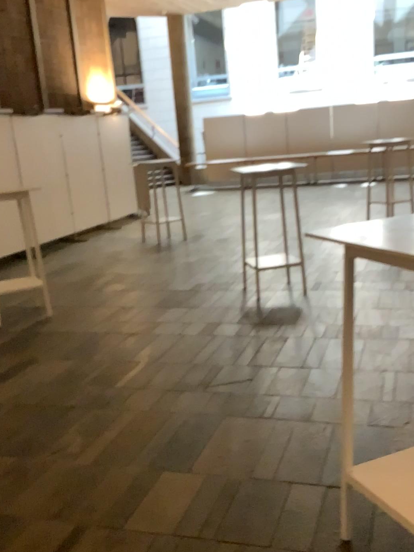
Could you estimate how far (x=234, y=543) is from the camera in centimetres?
244

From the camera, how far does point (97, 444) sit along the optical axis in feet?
11.0

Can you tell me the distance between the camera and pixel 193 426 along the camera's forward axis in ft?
11.3

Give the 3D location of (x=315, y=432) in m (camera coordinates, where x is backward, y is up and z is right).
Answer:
(-3.28, -0.80, 0.55)

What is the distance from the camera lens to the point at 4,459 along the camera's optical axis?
10.7 ft

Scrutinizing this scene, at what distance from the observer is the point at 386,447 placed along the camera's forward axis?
3038mm

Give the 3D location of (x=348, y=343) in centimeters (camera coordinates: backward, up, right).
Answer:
(-277, -29, 61)

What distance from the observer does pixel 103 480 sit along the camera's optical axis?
118 inches

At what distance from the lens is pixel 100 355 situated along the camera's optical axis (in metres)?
4.65

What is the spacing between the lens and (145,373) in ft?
14.0

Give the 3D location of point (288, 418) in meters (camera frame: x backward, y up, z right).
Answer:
(-3.47, -0.77, 0.44)

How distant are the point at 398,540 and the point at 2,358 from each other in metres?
3.26

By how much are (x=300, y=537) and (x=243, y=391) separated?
1.45 m

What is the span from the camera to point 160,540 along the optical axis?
98.4 inches
